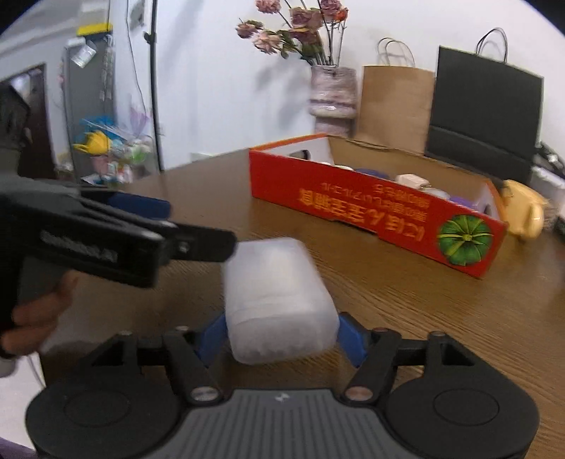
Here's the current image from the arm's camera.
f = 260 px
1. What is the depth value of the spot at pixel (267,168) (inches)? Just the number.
12.9
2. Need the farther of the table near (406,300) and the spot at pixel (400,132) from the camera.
spot at pixel (400,132)
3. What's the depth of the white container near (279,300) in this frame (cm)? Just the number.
11.5
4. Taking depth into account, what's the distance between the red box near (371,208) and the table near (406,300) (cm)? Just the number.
11.0
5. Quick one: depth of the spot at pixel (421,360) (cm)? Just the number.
8.1
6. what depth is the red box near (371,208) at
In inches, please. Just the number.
10.6
